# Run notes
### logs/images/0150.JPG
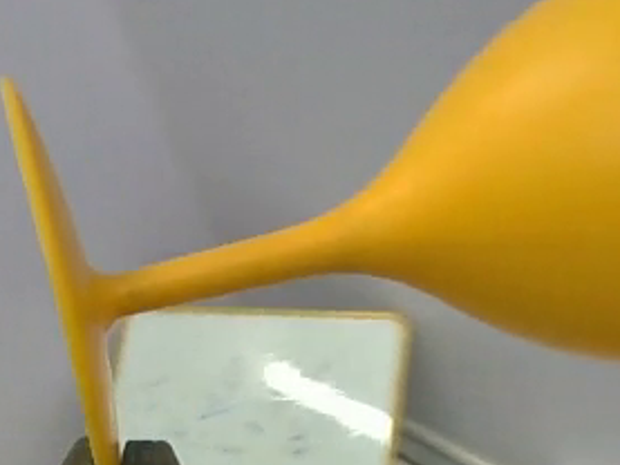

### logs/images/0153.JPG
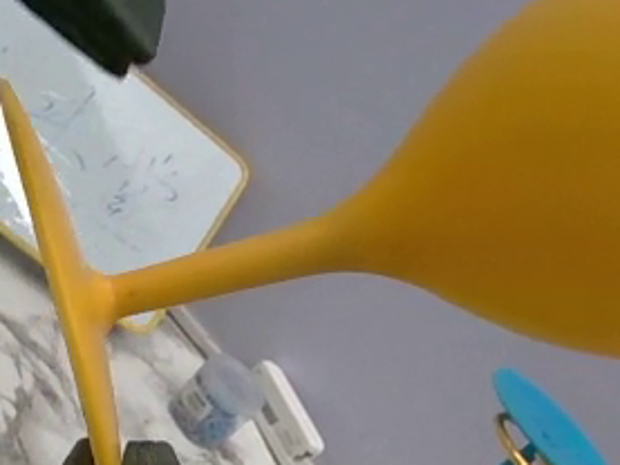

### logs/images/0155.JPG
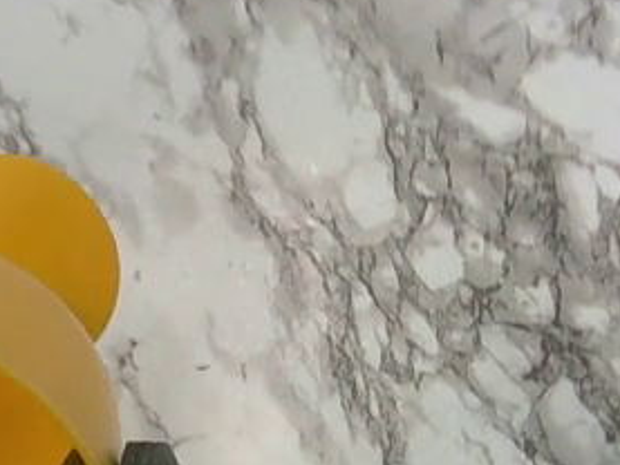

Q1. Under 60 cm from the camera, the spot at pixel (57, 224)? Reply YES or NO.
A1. YES

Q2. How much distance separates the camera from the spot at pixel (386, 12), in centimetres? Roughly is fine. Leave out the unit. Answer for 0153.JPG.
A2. 78

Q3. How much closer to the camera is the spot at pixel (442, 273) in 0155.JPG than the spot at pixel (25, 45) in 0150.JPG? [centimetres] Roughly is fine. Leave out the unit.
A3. 35

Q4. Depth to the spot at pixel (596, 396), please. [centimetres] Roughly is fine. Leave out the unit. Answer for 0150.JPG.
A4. 66

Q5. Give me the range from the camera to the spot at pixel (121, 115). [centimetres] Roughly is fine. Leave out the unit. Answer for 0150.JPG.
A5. 85

